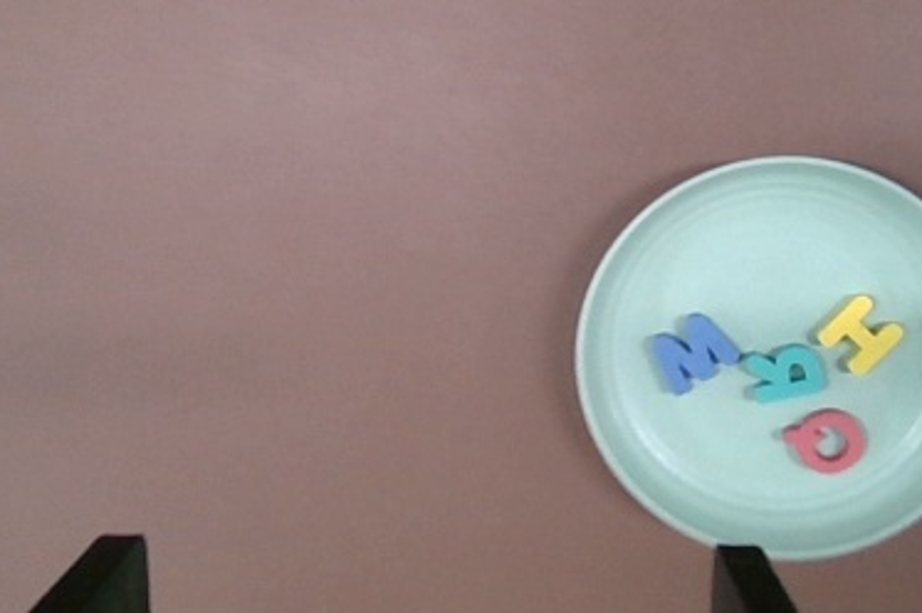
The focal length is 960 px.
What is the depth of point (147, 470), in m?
0.56
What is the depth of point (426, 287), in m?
0.52
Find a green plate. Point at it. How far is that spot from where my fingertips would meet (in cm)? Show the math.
Where the fingertips would meet: at (432, 592), depth ~ 16.4 cm
Green plate: at (762, 245), depth ~ 48.4 cm
Ahead = object depth - fingertip depth = 48.4 - 16.4 = 32.0 cm
Right of the fingertips ~ 14.7 cm
Down from the fingertips ~ -5.5 cm
Total distance = sqrt(ahead**2 + right**2 + down**2) = sqrt(32.0**2 + 14.7**2 + (-5.5)**2) = 35.6 cm
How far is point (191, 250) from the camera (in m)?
0.54
